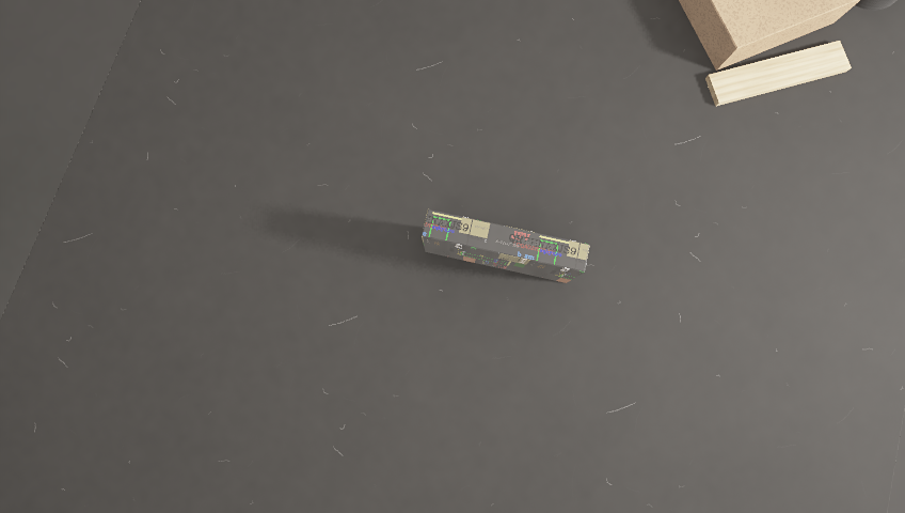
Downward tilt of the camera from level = 81°
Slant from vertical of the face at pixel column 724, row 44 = 0°
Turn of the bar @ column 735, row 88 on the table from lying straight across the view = 15°
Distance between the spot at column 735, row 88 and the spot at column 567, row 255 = 9 in
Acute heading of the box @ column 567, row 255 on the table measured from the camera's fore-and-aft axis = 79°
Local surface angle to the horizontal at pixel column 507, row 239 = 0°
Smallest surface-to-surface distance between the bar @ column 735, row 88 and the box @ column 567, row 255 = 7 in
